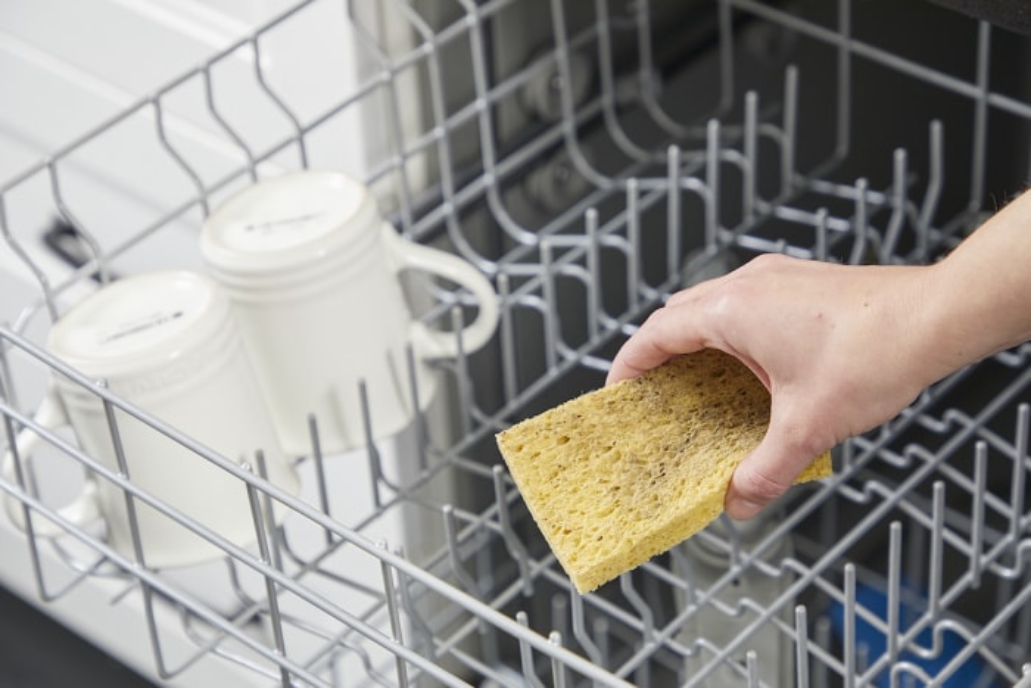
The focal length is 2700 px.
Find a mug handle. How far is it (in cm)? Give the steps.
Position in the image: (457, 276)
Edges: (388, 223), (480, 346)
Apparent size = √((480 − 388)² + (346 − 223)²) = 154 px
Real size ≈ 5.9 cm
Depth = focal length × real size / apparent size = 2700 × 5.9 / 154 = 103.4 cm
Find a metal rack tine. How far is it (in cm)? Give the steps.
Position in the image: (894, 588)
Edges: (893, 663), (896, 520)
Apparent size = √((896 − 893)² + (663 − 520)²) = 143 px
Real size ≈ 4.9 cm
Depth = focal length × real size / apparent size = 2700 × 4.9 / 143 = 92.5 cm
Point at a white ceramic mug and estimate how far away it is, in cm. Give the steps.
Position in the image: (332, 304)
Edges: (252, 186), (408, 422)
Apparent size = √((408 − 252)² + (422 − 186)²) = 283 px
Real size ≈ 10.5 cm
Depth = focal length × real size / apparent size = 2700 × 10.5 / 283 = 100.2 cm
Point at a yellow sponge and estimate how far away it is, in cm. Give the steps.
Position in the image: (639, 461)
Edges: (533, 517), (766, 394)
Apparent size = √((766 − 533)² + (517 − 394)²) = 263 px
Real size ≈ 8.6 cm
Depth = focal length × real size / apparent size = 2700 × 8.6 / 263 = 88.3 cm
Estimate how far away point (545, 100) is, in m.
1.18
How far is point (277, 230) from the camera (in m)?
1.00
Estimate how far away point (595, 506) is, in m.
0.87
